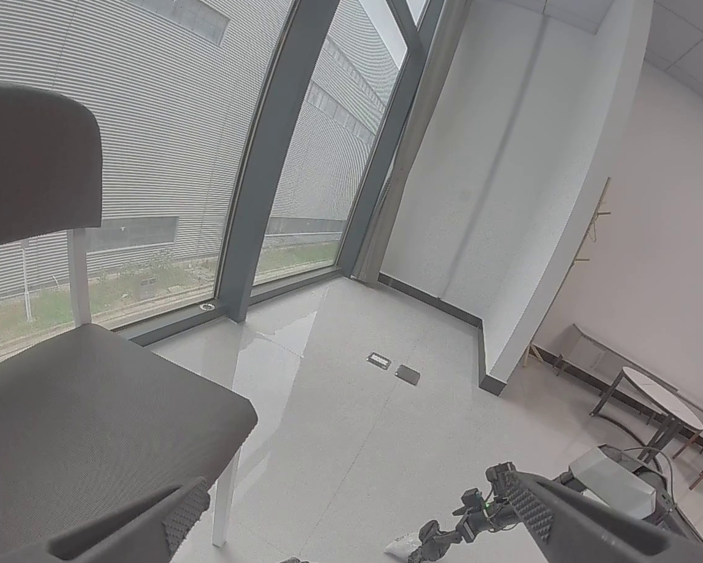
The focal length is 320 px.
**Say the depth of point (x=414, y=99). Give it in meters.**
2.413 m.

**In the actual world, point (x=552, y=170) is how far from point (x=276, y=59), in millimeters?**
2248 mm.

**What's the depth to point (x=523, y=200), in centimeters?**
252.9 cm.

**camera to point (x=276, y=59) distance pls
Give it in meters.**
1.197 m.

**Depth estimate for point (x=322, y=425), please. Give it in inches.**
41.0 in.

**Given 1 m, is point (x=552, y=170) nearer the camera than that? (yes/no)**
No.

